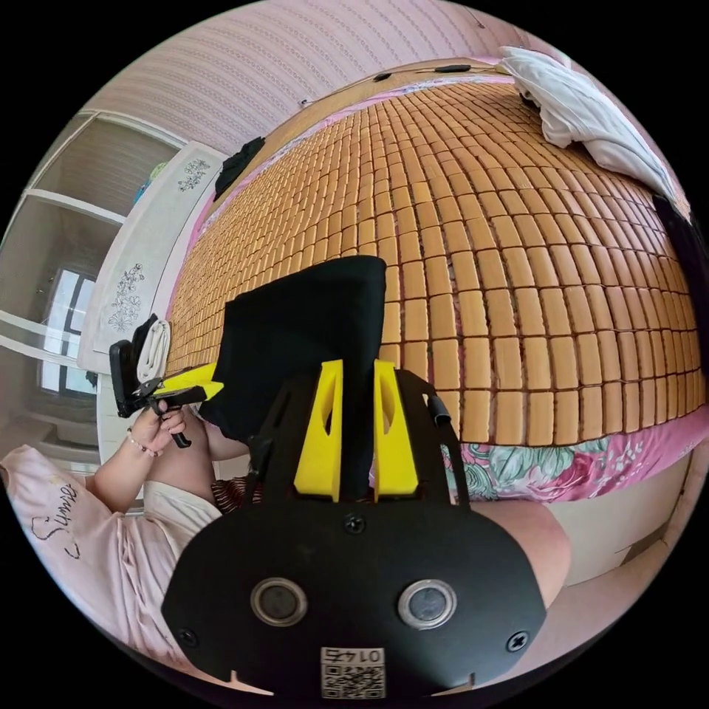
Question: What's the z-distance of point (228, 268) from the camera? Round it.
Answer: I'd estimate 0.54 metres.

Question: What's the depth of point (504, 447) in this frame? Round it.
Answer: It's roughly 0.15 metres from the lens.

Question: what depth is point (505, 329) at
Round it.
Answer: About 0.16 metres.

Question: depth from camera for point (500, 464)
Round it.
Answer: Looks like 0.15 metres.

